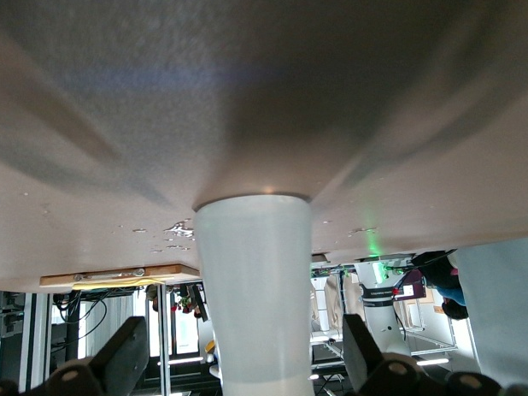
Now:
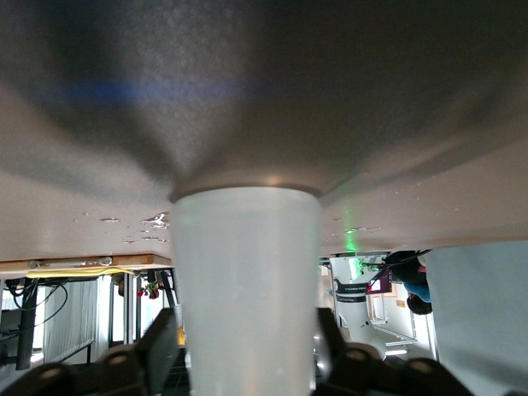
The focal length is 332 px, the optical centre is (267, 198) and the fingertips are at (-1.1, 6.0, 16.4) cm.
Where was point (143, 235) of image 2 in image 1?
[168, 244]
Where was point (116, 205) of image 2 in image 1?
[143, 216]
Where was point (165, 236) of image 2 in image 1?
[186, 244]
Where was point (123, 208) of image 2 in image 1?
[149, 218]
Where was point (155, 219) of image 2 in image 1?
[175, 228]
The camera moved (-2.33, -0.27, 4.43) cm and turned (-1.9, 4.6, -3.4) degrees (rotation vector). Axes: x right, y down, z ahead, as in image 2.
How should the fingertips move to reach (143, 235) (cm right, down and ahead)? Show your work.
In image 1: (168, 244)
Lens distortion: small
Without the rotation = (168, 244) rotated by (1.9, -4.6, 3.4) degrees = (136, 227)
Parallax in y = 227 - 235 = -8 px, too small to triangulate
Estimated depth ≈ 27.1 cm
Right of the camera = (x - centre x) × depth / focal length = (143 - 267) × 27.1 / 332 = -10.1 cm
Down from the camera = (y - centre y) × depth / focal length = (235 - 198) × 27.1 / 332 = 3.0 cm
From the fingertips = (right, down, depth) - fingertips = (-10.1, 3.0, 27.1) - (-1.1, 6.0, 16.4) = (-9.0, -3.0, 10.7) cm
Would closing now pinch that exact spot? no
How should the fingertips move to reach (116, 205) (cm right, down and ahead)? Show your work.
In image 1: (143, 216)
Lens distortion: small
Without the rotation = (143, 216) rotated by (1.9, -4.6, 3.4) degrees = (111, 197)
Parallax in y = 197 - 205 = -8 px, too small to triangulate
Estimated depth ≈ 15.1 cm
Right of the camera = (x - centre x) × depth / focal length = (116 - 267) × 15.1 / 332 = -6.9 cm
Down from the camera = (y - centre y) × depth / focal length = (205 - 198) × 15.1 / 332 = 0.3 cm
From the fingertips = (right, down, depth) - fingertips = (-6.9, 0.3, 15.1) - (-1.1, 6.0, 16.4) = (-5.8, -5.7, -1.3) cm
Would closing now pinch that exact spot? no
